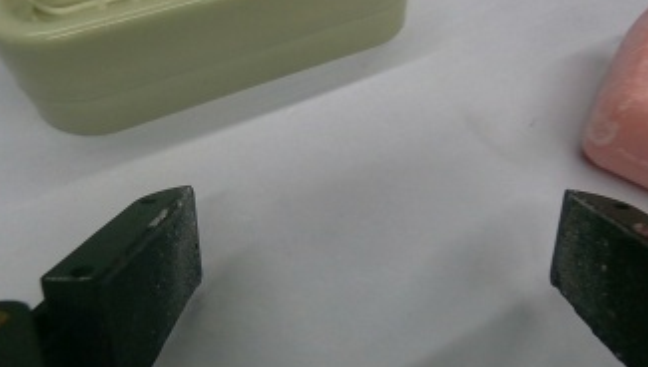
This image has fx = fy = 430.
| larger camera distance the spot at pixel <122, 0> or the spot at pixel <373, 316> | The spot at pixel <122, 0> |
| the spot at pixel <48, 186> depth (from camera) | 0.12 meters |
| the spot at pixel <324, 240> ↔ the spot at pixel <48, 186> distance | 0.08 meters |
| the spot at pixel <375, 182> vs the spot at pixel <511, 26> nearer | The spot at pixel <375, 182> |
